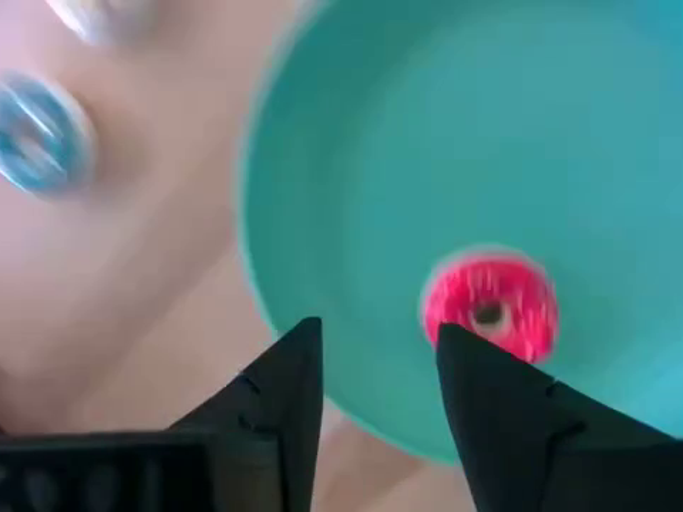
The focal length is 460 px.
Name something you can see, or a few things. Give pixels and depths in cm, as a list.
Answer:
- bluish donut (33, 134): 21.8 cm
- tiny red donut (490, 309): 18.2 cm
- round teal plate (625, 169): 17.7 cm

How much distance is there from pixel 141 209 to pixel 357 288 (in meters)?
0.114

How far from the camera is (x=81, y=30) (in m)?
0.211

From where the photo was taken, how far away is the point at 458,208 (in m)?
0.192

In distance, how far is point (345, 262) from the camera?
0.652ft

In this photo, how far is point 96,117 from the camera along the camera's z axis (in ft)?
0.721

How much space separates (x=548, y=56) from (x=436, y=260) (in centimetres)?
9.0

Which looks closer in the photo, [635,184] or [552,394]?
[552,394]

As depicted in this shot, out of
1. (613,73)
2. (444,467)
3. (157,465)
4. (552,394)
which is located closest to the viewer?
(157,465)

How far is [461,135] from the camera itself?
18.6 centimetres

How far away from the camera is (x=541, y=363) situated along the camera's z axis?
0.194 m

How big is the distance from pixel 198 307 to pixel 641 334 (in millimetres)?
198

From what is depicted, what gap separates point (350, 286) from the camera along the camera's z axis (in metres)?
0.199

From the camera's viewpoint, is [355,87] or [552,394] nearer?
[552,394]

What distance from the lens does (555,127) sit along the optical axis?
0.179 metres

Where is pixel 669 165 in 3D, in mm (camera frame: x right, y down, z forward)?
(124, -34, 173)

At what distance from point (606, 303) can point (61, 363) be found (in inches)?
10.78

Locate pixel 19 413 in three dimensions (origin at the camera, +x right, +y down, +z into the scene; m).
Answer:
(-0.188, 0.092, 0.265)
